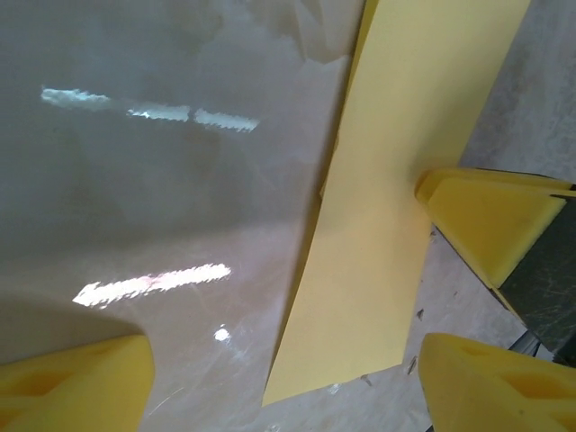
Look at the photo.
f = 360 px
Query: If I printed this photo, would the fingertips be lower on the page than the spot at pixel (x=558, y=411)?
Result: No.
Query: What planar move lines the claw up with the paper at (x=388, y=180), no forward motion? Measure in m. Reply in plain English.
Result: 0.041 m to the right and 0.024 m up to line up with the paper at (x=388, y=180).
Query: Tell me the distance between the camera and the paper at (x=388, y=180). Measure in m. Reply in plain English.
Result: It's about 0.140 m away.
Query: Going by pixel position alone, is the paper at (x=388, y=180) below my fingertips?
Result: No.
